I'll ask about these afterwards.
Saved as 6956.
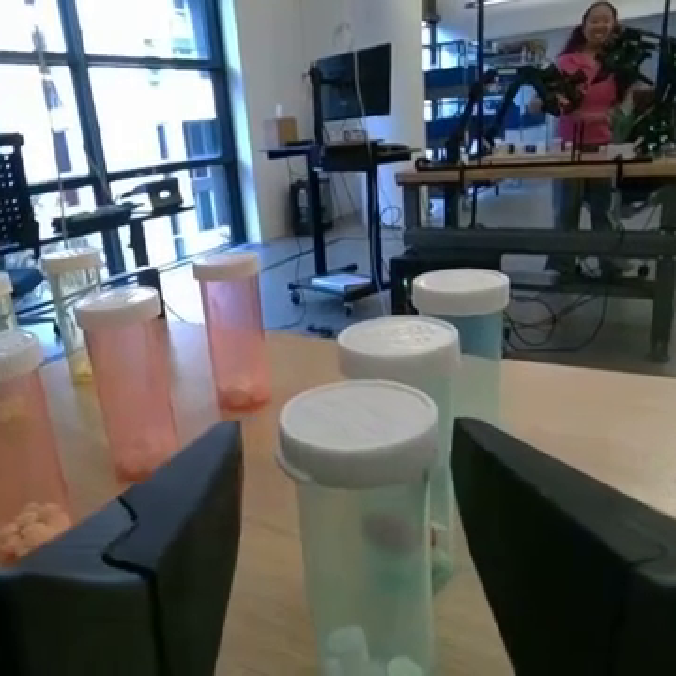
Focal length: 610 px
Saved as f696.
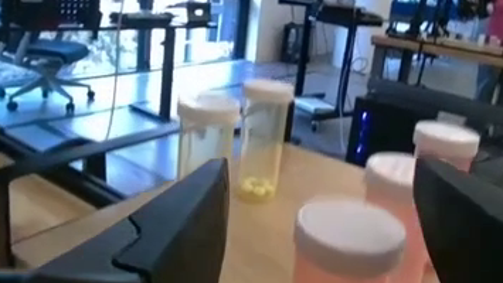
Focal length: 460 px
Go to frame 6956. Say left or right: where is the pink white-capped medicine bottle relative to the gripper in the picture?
left
